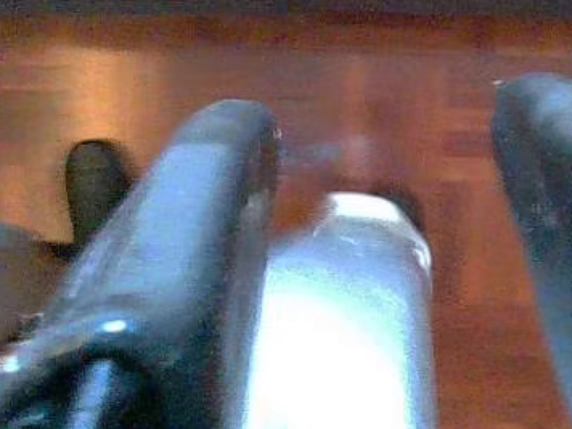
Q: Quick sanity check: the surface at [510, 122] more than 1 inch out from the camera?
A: yes
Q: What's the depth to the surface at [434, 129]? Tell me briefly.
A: Around 25.9 inches.
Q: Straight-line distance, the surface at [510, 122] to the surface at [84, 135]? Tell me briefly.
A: They're about 26.7 inches apart.
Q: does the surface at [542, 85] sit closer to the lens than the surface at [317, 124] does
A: yes
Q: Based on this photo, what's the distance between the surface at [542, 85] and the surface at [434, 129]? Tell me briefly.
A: ~23.4 inches
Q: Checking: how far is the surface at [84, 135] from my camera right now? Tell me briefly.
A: Around 28.1 inches.
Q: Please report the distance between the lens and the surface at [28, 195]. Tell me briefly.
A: It's about 28.7 inches away.
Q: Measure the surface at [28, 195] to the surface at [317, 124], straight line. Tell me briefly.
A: Roughly 12.7 inches in a straight line.
